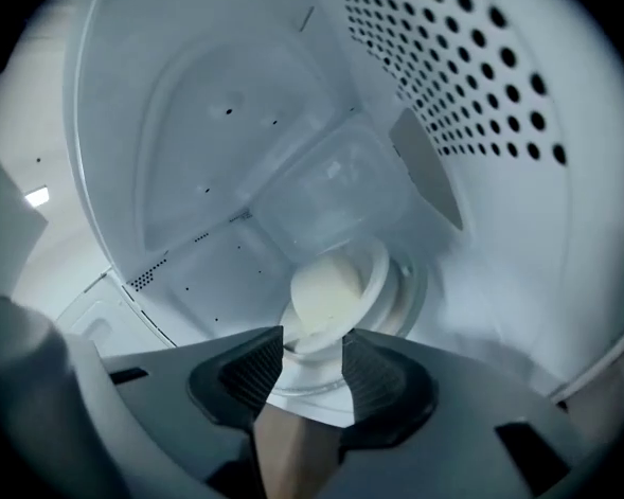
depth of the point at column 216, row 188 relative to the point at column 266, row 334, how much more 107 mm
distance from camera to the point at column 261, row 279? 305 mm
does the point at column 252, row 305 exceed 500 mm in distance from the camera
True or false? False
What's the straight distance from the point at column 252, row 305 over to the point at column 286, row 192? 215 mm
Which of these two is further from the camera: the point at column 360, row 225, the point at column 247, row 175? The point at column 360, row 225
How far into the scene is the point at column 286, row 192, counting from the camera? 290 mm
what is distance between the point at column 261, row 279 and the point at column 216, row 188 184 mm
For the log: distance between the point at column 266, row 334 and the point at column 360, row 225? 243 mm
